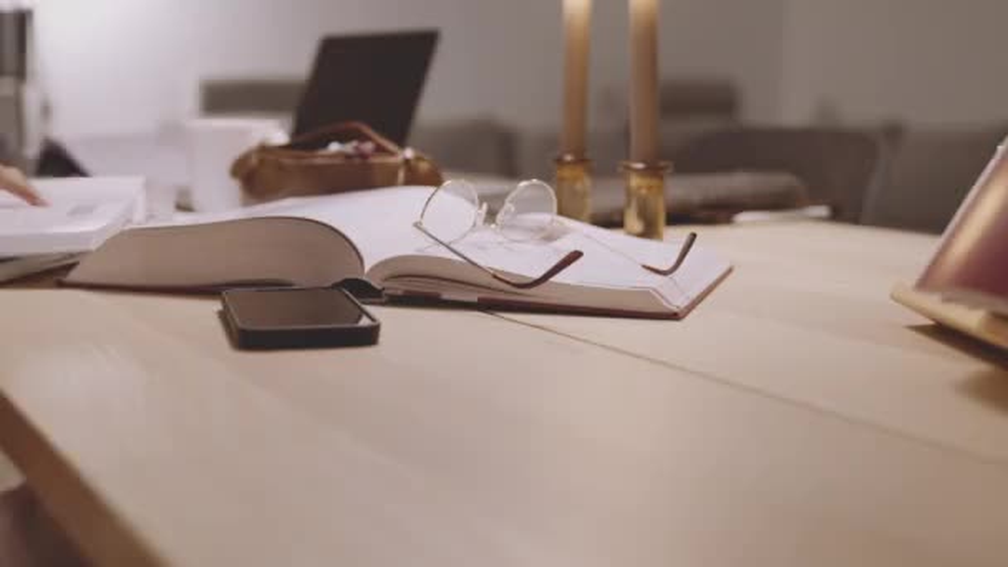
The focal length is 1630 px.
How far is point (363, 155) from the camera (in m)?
1.275
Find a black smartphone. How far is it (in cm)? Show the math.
Location: (297, 319)
Edge pixels: (222, 314), (380, 324)
Size in pixels = sqrt((380 - 222)^2 + (324 - 314)^2) = 158 px
Physical size ≈ 8.9 cm
Distance = focal length * physical size / size in pixels = 1630 * 8.9 / 158 = 91.8 cm
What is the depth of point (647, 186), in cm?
125.4
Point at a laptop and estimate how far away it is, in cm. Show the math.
Location: (367, 82)
Edge pixels: (295, 113), (433, 53)
Size in pixels = sqrt((433 - 295)^2 + (113 - 53)^2) = 150 px
Physical size ≈ 15.3 cm
Distance = focal length * physical size / size in pixels = 1630 * 15.3 / 150 = 166.3 cm
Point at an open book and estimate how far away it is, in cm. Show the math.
Location: (403, 257)
Edge pixels: (95, 252), (726, 272)
Size in pixels = sqrt((726 - 95)^2 + (272 - 252)^2) = 631 px
Physical size ≈ 40.1 cm
Distance = focal length * physical size / size in pixels = 1630 * 40.1 / 631 = 103.6 cm
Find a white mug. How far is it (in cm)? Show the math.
Location: (221, 155)
Edge pixels: (193, 209), (246, 118)
Size in pixels = sqrt((246 - 193)^2 + (209 - 118)^2) = 105 px
Physical size ≈ 9.5 cm
Distance = focal length * physical size / size in pixels = 1630 * 9.5 / 105 = 147.5 cm
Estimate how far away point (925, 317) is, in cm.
98.2
